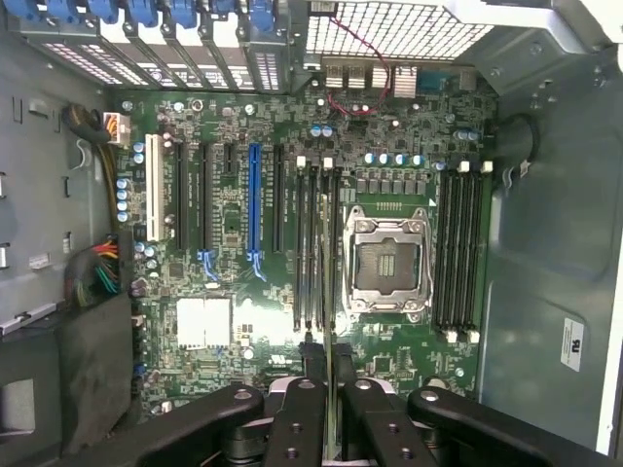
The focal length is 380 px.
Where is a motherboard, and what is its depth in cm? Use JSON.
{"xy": [282, 214], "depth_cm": 32.8}
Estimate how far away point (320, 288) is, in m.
0.336
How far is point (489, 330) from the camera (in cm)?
34.1
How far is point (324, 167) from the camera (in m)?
0.312
